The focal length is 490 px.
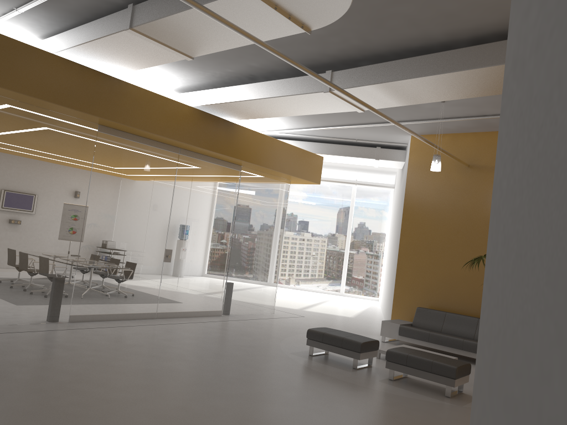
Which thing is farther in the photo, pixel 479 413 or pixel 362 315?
pixel 362 315

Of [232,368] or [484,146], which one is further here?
[484,146]

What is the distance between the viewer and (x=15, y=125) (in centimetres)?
718

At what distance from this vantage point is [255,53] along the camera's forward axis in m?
7.46

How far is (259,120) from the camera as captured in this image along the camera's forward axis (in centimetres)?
1150

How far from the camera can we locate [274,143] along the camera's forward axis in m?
10.8

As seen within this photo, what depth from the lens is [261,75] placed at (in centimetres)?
839

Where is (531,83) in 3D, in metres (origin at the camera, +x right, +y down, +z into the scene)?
(1.26, -0.66, 2.50)

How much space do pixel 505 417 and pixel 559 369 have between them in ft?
2.18

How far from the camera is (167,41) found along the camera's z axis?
6364 millimetres

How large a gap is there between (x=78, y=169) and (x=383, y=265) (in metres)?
12.7

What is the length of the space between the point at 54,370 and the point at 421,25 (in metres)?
5.79

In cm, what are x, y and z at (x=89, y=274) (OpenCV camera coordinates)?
(-323, 103, 820)

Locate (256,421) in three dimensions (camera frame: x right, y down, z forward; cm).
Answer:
(-26, 197, 462)

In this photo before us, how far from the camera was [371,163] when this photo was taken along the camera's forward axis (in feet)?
42.7

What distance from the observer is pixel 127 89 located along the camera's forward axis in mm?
7980

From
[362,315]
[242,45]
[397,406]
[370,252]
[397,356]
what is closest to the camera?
[397,406]

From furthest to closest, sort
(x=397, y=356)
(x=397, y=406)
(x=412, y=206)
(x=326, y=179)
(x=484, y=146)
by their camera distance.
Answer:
(x=326, y=179), (x=412, y=206), (x=484, y=146), (x=397, y=356), (x=397, y=406)

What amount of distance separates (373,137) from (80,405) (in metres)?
9.06

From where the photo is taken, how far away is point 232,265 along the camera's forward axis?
10732 mm

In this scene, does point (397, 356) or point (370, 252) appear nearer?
point (397, 356)

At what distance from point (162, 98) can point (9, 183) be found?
2810mm

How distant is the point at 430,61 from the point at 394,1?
1138 mm
